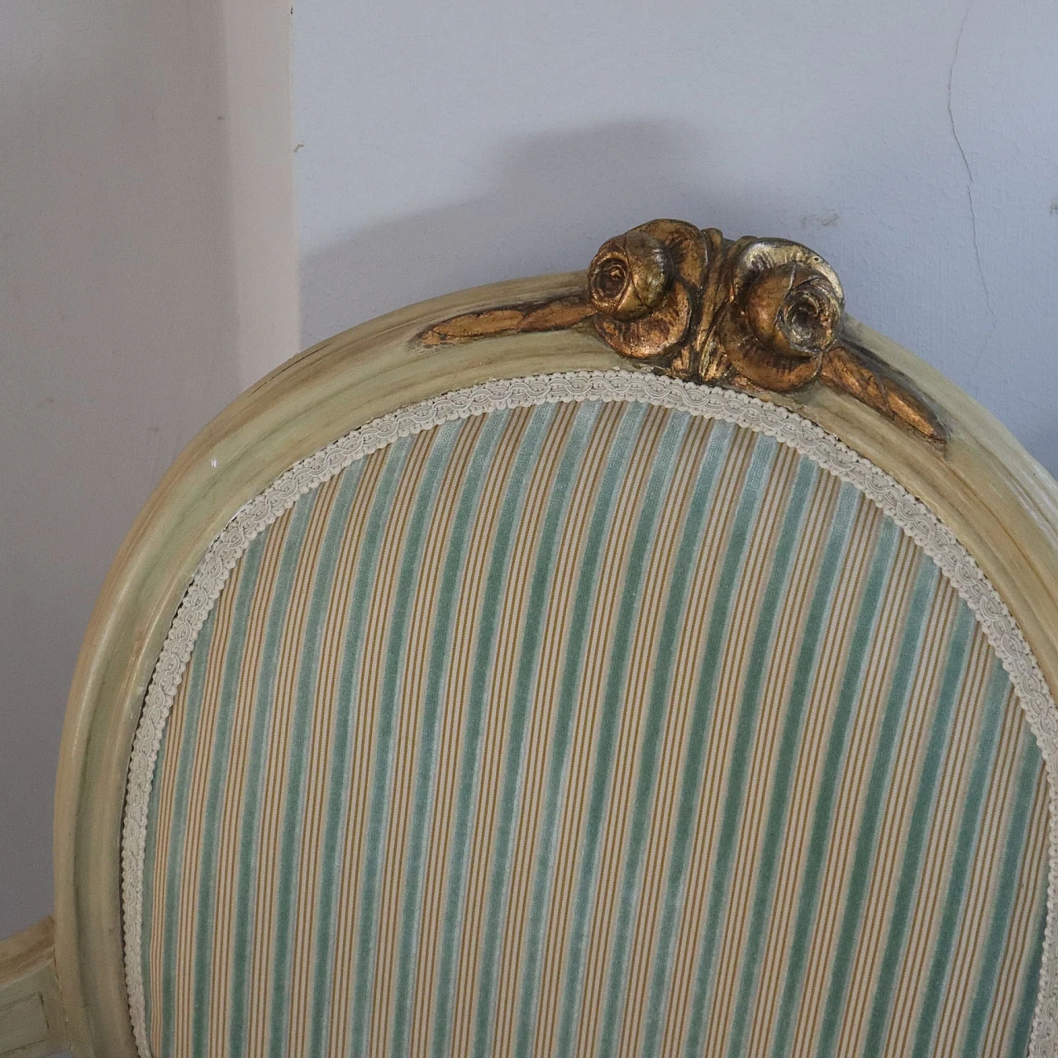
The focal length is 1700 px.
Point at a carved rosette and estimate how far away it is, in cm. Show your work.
Pixel: (717, 317)
Edges: (433, 326), (928, 402)
Apparent span = √((928 - 433)² + (402 - 326)²) = 501 px
Real span ≈ 23.0 cm
Distance = focal length · real span / apparent span = 1700 · 23.0 / 501 = 78.0 cm
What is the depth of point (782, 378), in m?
0.78
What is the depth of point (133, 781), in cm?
86.0
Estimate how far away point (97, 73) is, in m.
1.04
